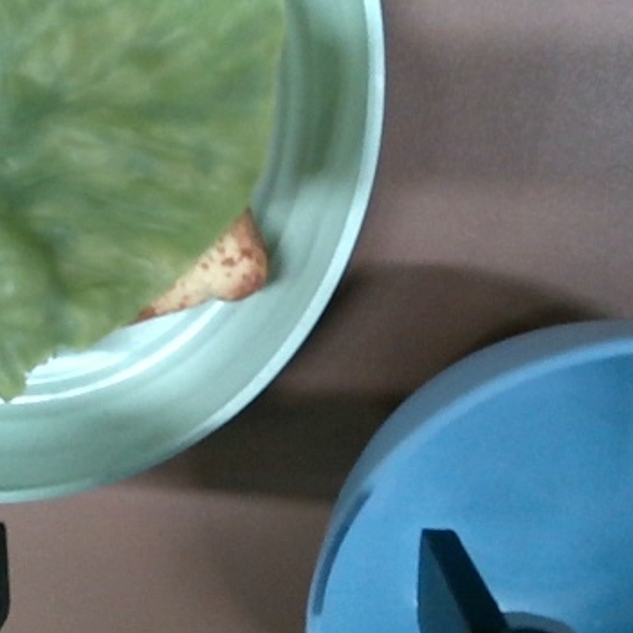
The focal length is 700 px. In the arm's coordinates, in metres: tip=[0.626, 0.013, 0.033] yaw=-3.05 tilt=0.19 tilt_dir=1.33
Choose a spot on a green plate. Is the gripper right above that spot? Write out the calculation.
Green plate: pixel (101, 412)
Where the gripper would land: (230, 481)
Gap right in the picture ≈ -0.032 m
Gap up in the picture ≈ 0.027 m
Picture right, in the arm's axes = (cos(yaw), sin(yaw)) = (cos(-3.05), sin(-3.05)) = (-0.996, -0.091)
Picture up, in the arm's axes = (-sin(yaw), cos(yaw)) = (0.091, -0.996)
Move = gap right * picture right + gap up * picture up = -0.032 * (-0.996, -0.091) + 0.027 * (0.091, -0.996) = (0.034, -0.024) m
Target = tip + move = (0.626, 0.013) + (0.034, -0.024) = (0.660, -0.011) m
Distance to move = sqrt(0.034^2 + (-0.024)^2) = 0.042 m
Lined up (within 0.02 m)? 0.042 >= 0.02, so no
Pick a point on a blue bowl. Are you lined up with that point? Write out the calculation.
Blue bowl: pixel (626, 475)
Where the gripper would land: (230, 481)
Gap right in the picture ≈ 0.107 m
Gap up in the picture ≈ 0.007 m
Picture right, in the arm's axes = (cos(yaw), sin(yaw)) = (cos(-3.05), sin(-3.05)) = (-0.996, -0.091)
Picture up, in the arm's axes = (-sin(yaw), cos(yaw)) = (0.091, -0.996)
Move = gap right * picture right + gap up * picture up = 0.107 * (-0.996, -0.091) + 0.007 * (0.091, -0.996) = (-0.106, -0.017) m
Target = tip + move = (0.626, 0.013) + (-0.106, -0.017) = (0.520, -0.004) m
Distance to move = sqrt((-0.106)^2 + (-0.017)^2) = 0.107 m
Lined up (within 0.02 m)? 0.107 >= 0.02, so no
